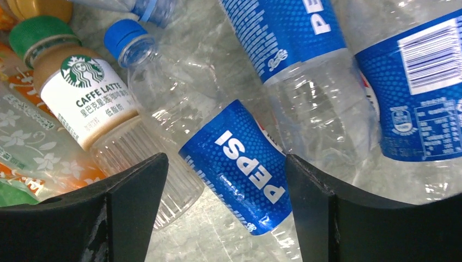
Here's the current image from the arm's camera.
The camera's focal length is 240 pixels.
**Question:** Exchanging the blue cap at (126, 30) with the blue-labelled bottle at (204, 122), does the blue cap at (126, 30) travel toward the image's left or right side?
**Answer:** Right

**Question:** Would a robot be mistaken if it reported that the blue cap at (126, 30) appears left of the blue-labelled bottle at (204, 122) in the camera image?
**Answer:** No

